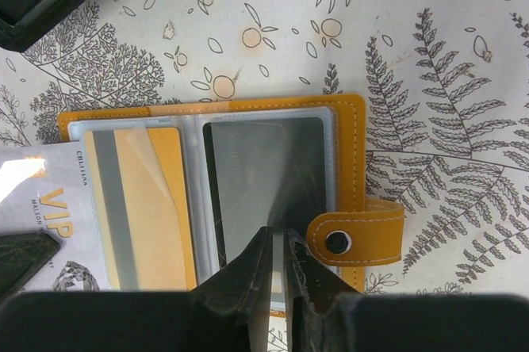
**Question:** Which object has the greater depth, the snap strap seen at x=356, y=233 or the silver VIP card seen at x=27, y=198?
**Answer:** silver VIP card

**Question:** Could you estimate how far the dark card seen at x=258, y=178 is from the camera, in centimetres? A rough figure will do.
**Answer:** 15

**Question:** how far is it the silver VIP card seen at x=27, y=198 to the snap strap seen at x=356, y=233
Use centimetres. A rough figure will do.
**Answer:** 17

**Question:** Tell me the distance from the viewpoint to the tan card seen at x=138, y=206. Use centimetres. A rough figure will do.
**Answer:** 17

